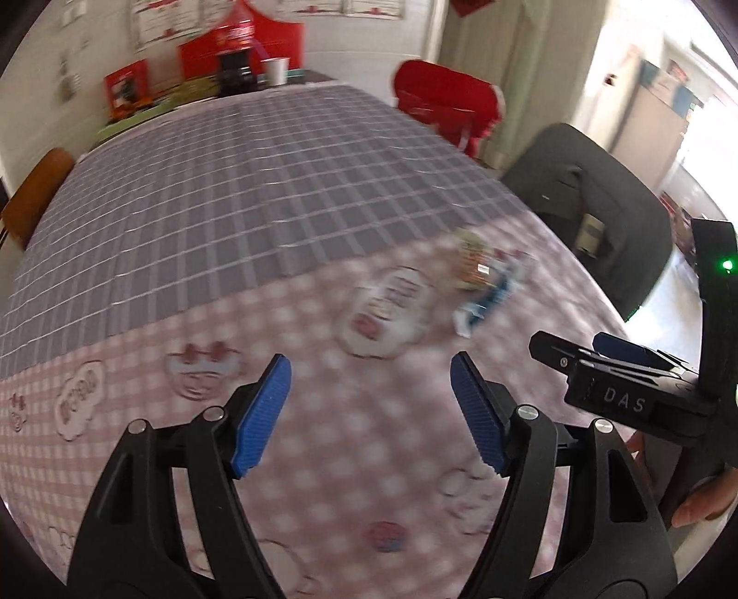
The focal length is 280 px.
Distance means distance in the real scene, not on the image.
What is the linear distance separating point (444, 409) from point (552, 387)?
103mm

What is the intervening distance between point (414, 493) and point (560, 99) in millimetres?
2182

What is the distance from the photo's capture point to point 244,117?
47.4 centimetres

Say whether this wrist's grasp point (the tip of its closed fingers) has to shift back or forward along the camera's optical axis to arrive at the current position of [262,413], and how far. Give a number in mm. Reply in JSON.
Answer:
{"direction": "back", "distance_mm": 50}

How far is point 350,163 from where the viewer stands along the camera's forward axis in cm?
36.6

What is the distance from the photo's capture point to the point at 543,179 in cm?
63.8

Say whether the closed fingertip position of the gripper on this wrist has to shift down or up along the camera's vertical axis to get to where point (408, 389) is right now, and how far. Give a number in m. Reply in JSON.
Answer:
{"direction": "down", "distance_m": 0.039}

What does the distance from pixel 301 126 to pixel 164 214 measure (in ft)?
0.940

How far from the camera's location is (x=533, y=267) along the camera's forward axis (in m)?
0.279

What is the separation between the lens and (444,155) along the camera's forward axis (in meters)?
0.414

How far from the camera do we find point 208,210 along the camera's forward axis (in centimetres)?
28.6

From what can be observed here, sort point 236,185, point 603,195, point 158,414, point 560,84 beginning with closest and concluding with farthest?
point 158,414 → point 236,185 → point 603,195 → point 560,84

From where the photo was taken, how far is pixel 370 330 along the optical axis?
0.712 feet

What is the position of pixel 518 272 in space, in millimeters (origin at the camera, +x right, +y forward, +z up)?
(154, 271, 13)

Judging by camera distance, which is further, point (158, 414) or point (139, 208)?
point (139, 208)

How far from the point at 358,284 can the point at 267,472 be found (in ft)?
0.542

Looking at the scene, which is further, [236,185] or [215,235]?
[236,185]

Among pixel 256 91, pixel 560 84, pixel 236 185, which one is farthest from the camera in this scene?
pixel 560 84

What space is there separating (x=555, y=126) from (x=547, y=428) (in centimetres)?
81.5

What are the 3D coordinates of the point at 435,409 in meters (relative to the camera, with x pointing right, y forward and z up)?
(0.045, 0.182, -0.087)

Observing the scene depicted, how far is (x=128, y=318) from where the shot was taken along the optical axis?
0.191 metres

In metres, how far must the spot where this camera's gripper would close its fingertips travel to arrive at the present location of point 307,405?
0.078

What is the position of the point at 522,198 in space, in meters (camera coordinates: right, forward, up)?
(0.442, 0.721, 0.251)

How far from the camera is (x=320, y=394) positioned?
7.17 inches

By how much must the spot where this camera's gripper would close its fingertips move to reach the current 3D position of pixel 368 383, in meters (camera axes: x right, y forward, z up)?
(-0.002, 0.060, -0.034)

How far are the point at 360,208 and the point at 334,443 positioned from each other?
0.777 feet

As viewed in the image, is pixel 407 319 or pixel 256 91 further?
pixel 256 91
